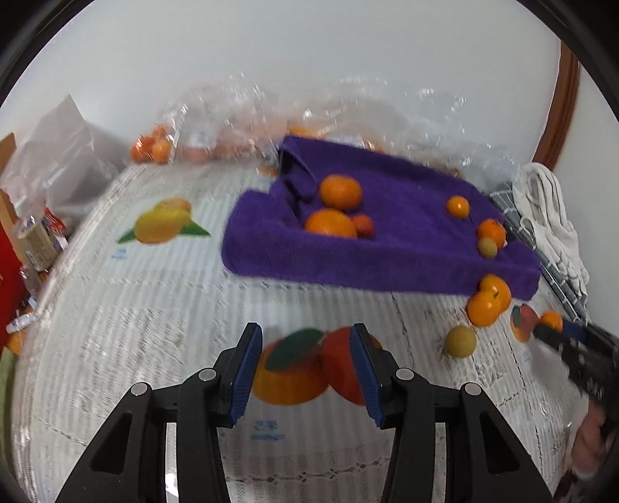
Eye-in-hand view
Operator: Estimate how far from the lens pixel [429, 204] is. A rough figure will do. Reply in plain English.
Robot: Maybe 11in.
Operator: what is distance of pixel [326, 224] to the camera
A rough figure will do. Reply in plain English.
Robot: Close to 6in.
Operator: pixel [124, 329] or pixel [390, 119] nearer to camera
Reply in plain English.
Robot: pixel [124, 329]
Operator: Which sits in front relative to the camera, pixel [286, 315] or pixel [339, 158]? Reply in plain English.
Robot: pixel [286, 315]
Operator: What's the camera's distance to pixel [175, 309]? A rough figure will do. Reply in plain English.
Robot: Looks like 5in.
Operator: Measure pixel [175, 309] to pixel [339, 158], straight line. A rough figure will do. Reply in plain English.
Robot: Roughly 10in.
